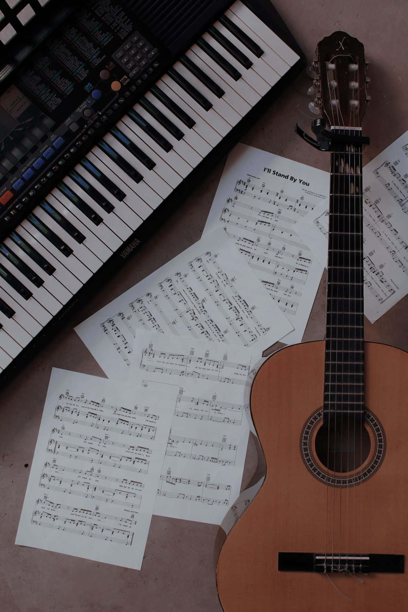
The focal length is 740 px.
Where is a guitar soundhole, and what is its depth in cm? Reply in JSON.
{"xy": [342, 449], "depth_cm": 111.7}
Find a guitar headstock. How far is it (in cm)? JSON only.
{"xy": [340, 80], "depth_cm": 110.7}
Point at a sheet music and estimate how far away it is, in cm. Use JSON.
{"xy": [189, 306], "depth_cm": 125.2}
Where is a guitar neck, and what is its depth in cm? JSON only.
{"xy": [345, 285], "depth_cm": 108.5}
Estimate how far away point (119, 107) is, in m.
1.139
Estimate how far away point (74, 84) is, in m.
1.134
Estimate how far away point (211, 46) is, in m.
1.154
